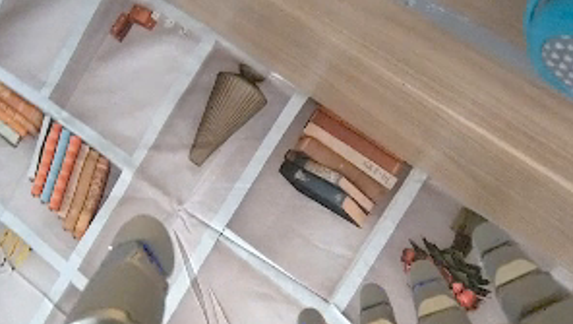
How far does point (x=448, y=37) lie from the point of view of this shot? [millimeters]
about 277 mm
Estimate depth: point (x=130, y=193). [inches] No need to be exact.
about 22 in
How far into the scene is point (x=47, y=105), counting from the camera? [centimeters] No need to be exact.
about 64 cm
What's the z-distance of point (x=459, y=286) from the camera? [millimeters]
about 452 mm
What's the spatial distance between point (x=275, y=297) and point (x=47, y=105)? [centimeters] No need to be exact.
about 43 cm
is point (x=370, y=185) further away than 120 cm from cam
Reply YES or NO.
NO
